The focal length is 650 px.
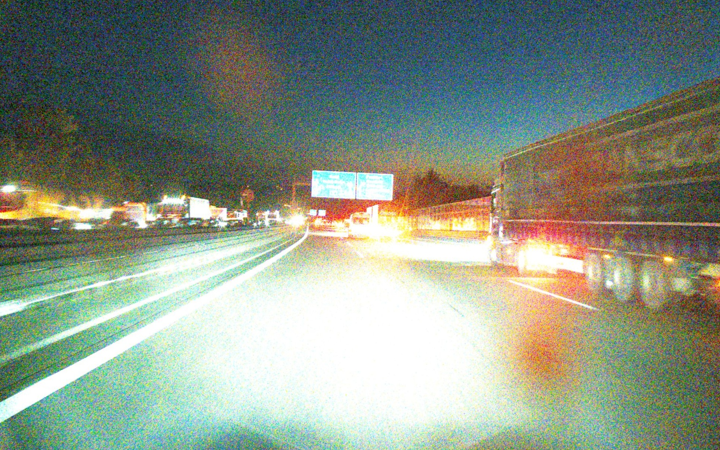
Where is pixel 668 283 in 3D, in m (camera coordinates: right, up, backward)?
(5.73, -1.03, -11.89)

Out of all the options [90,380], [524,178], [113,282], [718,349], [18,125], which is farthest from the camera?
[18,125]

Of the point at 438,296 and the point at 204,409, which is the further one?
the point at 438,296

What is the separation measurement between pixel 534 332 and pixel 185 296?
7440 mm

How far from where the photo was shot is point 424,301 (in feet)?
43.0

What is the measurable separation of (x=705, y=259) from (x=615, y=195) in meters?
3.45

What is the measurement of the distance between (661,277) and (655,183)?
170cm

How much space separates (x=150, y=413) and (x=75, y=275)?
554 cm

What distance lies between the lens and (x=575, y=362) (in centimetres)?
727

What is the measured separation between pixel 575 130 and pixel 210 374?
12.4 meters

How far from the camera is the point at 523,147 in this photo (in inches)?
812

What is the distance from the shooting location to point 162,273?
16.0m

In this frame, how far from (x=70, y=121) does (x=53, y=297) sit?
64.2 m

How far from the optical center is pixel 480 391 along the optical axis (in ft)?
19.5

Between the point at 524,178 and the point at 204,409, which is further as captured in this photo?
the point at 524,178

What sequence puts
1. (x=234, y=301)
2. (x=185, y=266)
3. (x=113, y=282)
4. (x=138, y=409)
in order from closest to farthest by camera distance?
1. (x=138, y=409)
2. (x=234, y=301)
3. (x=113, y=282)
4. (x=185, y=266)

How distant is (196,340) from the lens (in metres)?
8.48

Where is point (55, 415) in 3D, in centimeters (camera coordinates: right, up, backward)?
(-242, -144, -521)

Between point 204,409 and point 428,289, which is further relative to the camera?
point 428,289

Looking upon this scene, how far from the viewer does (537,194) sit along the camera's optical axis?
19.1m

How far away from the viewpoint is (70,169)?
233 ft

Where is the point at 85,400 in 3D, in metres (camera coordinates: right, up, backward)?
(-2.36, -1.44, -5.62)

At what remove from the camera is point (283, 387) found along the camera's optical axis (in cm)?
611
